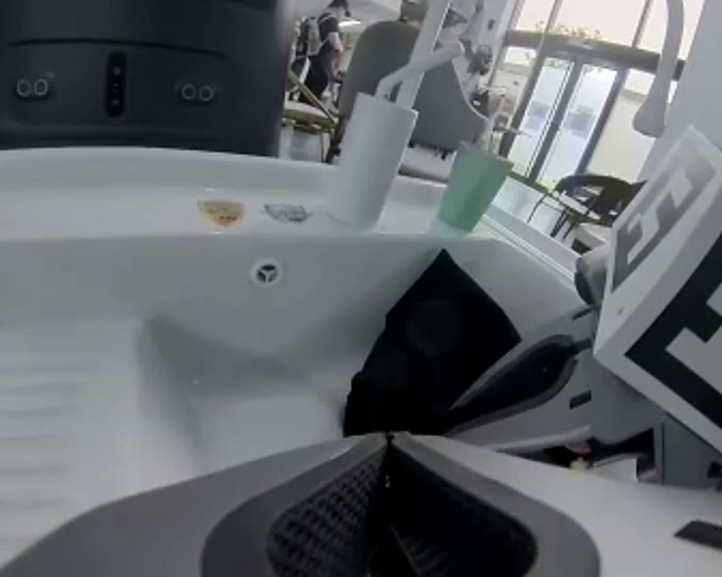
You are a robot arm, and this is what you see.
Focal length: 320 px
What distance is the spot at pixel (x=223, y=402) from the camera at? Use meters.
From where the picture was taken, the spot at pixel (x=223, y=402) is about 0.263 meters away.

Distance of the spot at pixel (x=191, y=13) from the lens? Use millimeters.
The depth of the spot at pixel (x=191, y=13) is 331 millimeters.

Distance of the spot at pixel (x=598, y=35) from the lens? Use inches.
The distance from the camera to the spot at pixel (x=598, y=35) is 129.5 inches.

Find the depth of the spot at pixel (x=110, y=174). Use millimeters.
Along the camera's viewing axis, the spot at pixel (x=110, y=174) is 225 millimeters out.

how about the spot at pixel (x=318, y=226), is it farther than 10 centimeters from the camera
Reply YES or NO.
YES

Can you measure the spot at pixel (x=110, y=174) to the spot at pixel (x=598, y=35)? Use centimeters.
The actual distance between the spot at pixel (x=110, y=174) and the spot at pixel (x=598, y=35) is close to 602.2 centimeters.

